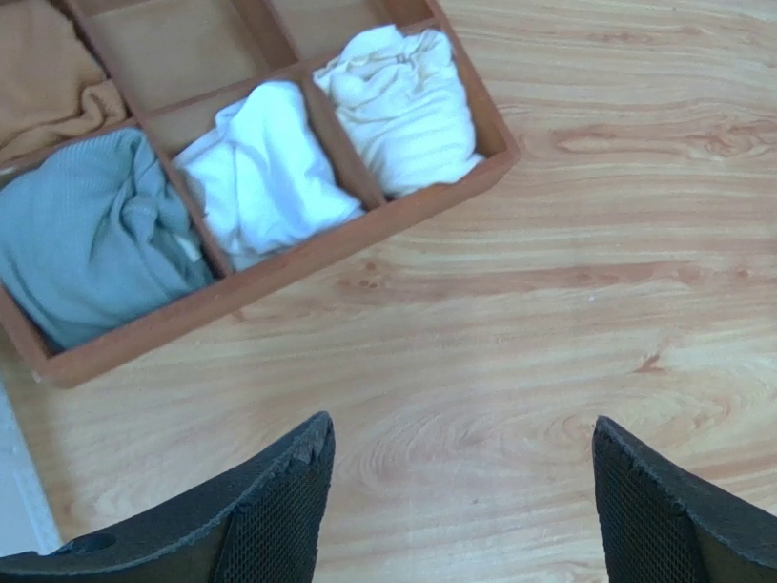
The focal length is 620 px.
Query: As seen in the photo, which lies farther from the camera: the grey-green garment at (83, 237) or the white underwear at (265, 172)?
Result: the white underwear
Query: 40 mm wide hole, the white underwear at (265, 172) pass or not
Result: nope
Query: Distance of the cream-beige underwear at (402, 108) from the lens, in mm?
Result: 323 mm
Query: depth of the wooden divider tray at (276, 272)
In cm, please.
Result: 30.0 cm
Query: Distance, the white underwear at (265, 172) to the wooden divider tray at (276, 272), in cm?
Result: 5.4 cm
